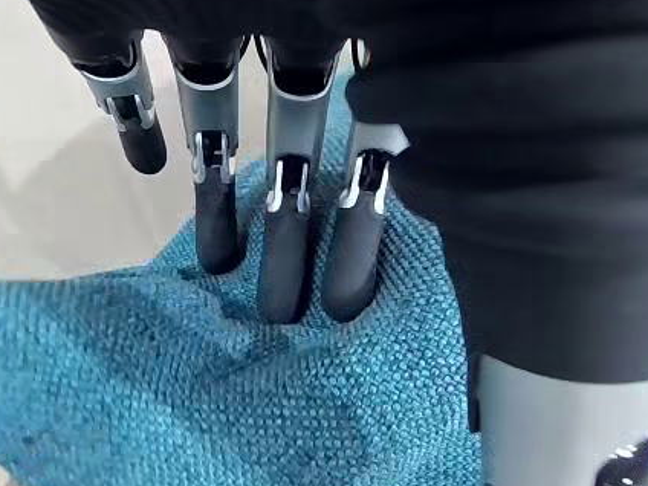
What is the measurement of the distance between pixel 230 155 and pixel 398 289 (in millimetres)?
58

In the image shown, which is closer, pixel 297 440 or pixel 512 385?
pixel 512 385

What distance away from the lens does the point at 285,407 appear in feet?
0.33

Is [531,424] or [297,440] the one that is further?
[297,440]

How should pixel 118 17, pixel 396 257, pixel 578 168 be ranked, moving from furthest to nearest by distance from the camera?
1. pixel 396 257
2. pixel 118 17
3. pixel 578 168

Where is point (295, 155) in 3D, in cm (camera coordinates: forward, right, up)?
(11.6, -0.7, 2.2)

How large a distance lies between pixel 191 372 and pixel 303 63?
7.1 cm

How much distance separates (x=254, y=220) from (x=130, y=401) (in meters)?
0.06

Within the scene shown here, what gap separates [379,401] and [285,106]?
2.75 inches

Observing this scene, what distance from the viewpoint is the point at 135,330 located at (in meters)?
0.10

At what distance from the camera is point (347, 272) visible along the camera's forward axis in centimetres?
11.1

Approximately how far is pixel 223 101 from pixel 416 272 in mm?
65

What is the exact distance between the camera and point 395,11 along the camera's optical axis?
53 millimetres

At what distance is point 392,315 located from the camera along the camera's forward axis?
106 millimetres

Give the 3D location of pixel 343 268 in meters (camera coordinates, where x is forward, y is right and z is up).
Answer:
(0.112, 0.004, -0.006)

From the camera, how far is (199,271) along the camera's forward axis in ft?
0.41

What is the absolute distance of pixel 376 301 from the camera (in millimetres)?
112

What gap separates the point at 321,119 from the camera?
0.11 meters

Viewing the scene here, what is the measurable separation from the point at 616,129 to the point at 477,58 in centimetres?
1.7

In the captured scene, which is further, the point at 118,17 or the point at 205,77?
the point at 205,77

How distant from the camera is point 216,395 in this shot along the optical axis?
0.327ft

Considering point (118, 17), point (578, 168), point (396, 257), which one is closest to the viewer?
point (578, 168)

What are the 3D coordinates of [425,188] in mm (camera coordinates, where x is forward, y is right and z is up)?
(62, 14, 7)
